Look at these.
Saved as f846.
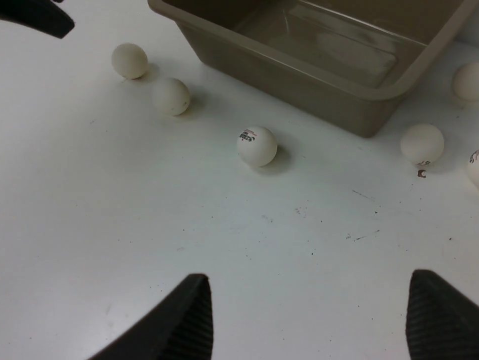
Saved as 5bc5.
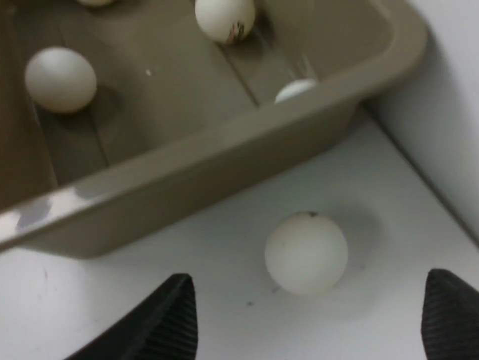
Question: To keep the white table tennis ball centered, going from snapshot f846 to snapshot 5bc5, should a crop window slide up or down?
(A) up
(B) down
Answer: (B) down

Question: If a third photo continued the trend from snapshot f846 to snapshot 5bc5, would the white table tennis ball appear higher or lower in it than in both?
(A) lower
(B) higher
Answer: (A) lower

